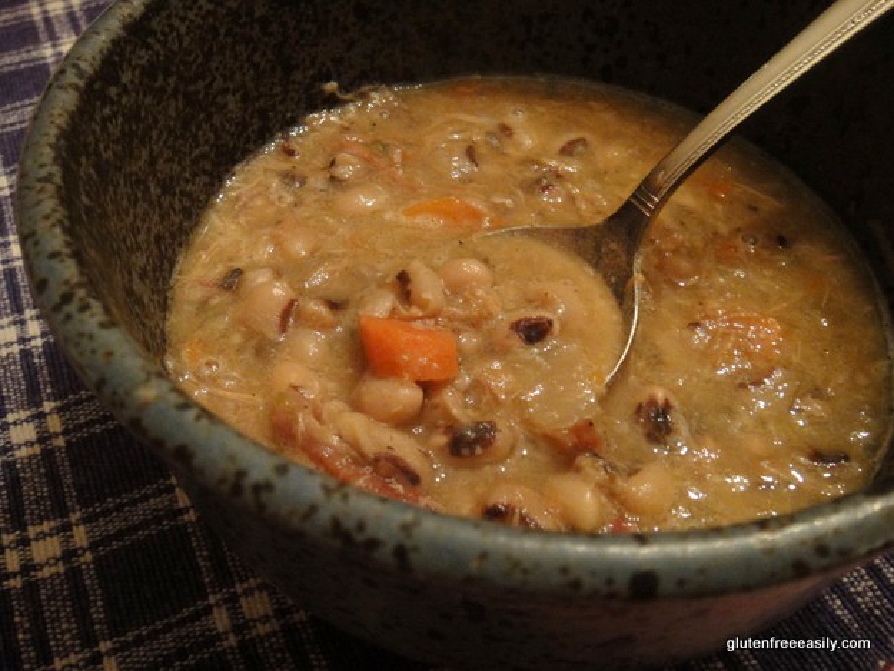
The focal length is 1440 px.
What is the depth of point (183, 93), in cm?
23.1
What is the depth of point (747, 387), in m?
0.220
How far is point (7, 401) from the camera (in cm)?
23.4
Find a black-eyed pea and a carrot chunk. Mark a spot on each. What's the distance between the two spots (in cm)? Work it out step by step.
Black-eyed pea: at (384, 444), depth ≈ 20.0 cm
Carrot chunk: at (408, 349), depth ≈ 21.1 cm
Offset across the image ≈ 1.3 cm
Depth offset = 21.1 - 20.0 = 1.1 cm
Total distance = √(offset across the image² + depth offset²) = √(1.3² + 1.1²) = 1.7 cm
